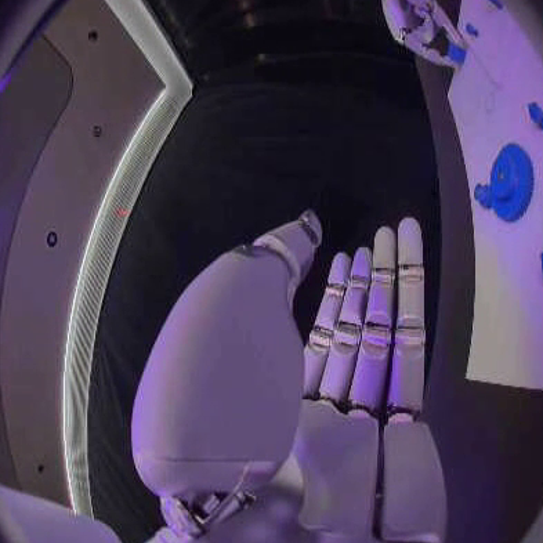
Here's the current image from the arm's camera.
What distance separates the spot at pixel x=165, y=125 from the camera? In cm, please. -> That's 111.7 cm.
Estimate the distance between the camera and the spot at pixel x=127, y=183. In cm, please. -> It's about 92.6 cm away.
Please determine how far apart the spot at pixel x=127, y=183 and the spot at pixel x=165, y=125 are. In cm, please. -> Close to 48.0 cm.
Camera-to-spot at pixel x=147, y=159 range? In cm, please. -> Depth: 102.4 cm.
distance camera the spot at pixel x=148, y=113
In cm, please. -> The spot at pixel x=148, y=113 sits about 98.1 cm away.
